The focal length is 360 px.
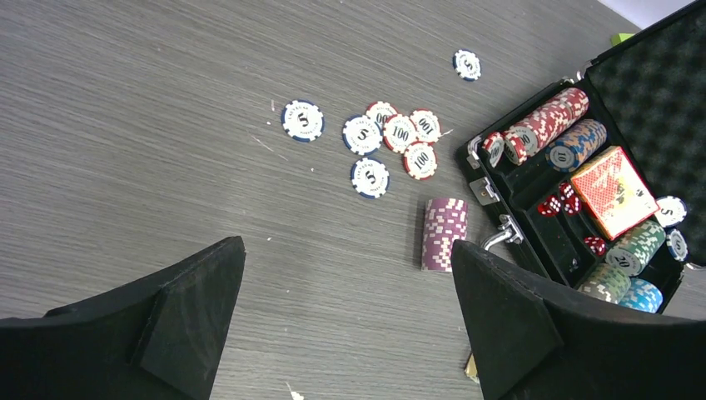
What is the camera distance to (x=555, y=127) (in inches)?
15.53

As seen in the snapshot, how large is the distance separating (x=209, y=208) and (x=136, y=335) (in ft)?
0.727

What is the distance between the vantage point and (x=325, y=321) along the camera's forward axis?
303 mm

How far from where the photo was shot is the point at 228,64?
314 millimetres

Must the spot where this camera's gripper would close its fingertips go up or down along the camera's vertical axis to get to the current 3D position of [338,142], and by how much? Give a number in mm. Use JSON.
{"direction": "up", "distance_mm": 73}

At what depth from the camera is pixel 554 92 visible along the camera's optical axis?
1.414ft

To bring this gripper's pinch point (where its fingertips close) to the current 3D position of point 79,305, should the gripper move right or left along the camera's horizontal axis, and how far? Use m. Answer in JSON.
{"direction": "left", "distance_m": 0.058}

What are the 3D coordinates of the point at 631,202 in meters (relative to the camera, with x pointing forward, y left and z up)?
(0.420, -0.328, -0.002)

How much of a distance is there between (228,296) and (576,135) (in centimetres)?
42.7

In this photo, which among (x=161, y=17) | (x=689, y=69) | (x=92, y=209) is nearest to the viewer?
(x=92, y=209)

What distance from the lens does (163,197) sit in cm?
27.5

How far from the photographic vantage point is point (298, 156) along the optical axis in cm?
32.3

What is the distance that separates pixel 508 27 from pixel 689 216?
326 mm

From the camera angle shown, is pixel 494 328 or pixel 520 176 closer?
pixel 494 328

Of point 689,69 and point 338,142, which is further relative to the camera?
point 689,69

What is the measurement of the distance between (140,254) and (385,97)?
0.264 metres

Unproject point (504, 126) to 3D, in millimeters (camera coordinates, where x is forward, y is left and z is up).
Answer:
(392, -166, 81)

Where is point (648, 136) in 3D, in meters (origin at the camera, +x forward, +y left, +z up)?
(0.430, -0.358, 0.078)

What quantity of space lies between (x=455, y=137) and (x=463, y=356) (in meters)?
0.226

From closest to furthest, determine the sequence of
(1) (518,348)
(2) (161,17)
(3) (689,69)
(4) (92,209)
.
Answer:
(1) (518,348) < (4) (92,209) < (2) (161,17) < (3) (689,69)

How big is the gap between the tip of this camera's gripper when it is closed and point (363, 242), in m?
0.183

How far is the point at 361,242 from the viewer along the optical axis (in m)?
0.330

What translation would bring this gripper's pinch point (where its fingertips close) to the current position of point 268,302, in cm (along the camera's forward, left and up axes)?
(14.0, 6.5, -6.3)

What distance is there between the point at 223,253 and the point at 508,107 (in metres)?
0.413

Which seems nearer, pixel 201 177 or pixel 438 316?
pixel 201 177

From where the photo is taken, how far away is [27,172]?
245mm

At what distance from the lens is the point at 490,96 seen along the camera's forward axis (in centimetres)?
43.1
